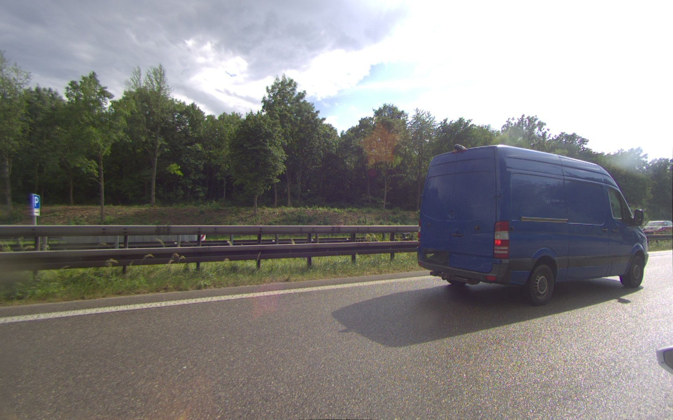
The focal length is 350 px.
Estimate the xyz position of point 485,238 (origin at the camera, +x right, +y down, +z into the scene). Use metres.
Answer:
(2.22, 0.37, 5.21)

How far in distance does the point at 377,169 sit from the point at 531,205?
5880cm

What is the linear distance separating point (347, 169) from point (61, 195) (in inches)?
1849

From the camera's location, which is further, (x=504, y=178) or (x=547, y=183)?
(x=547, y=183)

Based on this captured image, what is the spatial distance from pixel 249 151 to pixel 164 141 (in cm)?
2083

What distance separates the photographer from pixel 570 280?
7.86 metres

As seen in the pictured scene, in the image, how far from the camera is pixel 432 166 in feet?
18.9

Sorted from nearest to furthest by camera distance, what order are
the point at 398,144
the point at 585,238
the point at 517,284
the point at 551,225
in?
the point at 517,284, the point at 551,225, the point at 585,238, the point at 398,144

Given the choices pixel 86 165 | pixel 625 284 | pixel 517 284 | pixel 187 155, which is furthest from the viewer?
pixel 187 155

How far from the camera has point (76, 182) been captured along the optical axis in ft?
165

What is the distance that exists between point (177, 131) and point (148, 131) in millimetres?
3937

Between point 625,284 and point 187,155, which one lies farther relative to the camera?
point 187,155

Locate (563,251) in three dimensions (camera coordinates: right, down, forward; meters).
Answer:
(4.04, 0.67, 6.23)

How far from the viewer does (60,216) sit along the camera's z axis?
37.2 metres

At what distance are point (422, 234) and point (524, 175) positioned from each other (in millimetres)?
1945

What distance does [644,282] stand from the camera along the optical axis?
7883mm

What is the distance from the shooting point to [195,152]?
2046 inches

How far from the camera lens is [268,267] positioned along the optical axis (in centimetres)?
797

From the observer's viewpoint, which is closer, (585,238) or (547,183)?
(547,183)

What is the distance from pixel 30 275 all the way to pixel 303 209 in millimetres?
37265

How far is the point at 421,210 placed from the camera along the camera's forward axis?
19.4 ft

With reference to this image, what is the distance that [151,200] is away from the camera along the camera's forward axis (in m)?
45.0

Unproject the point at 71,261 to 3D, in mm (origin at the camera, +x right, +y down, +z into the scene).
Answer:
(-4684, 825, 6035)
